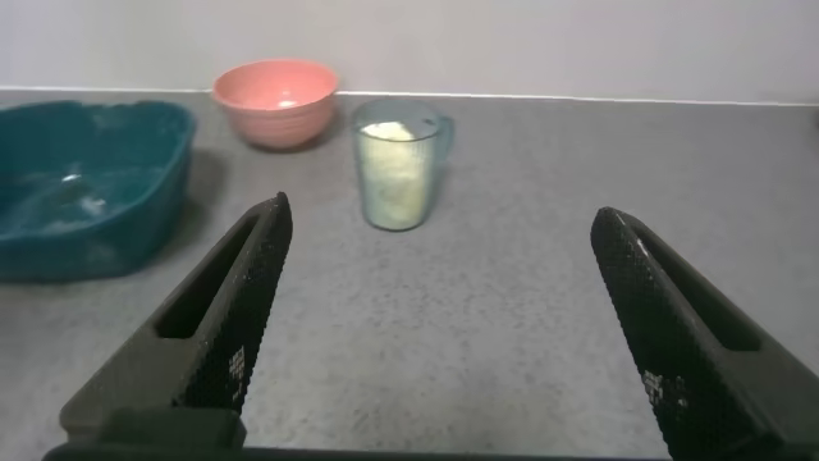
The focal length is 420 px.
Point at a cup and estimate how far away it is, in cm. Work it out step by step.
Position in the image: (388, 128)
Endpoints: (403, 100), (403, 229)
Size in pixels = 229 - 100 = 129 px
Physical size ~ 12.9 cm
Distance = focal length * physical size / size in pixels = 420 * 12.9 / 129 = 42.0 cm
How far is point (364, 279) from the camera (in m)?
0.37
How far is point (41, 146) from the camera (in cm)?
42.4
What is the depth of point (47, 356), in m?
0.30
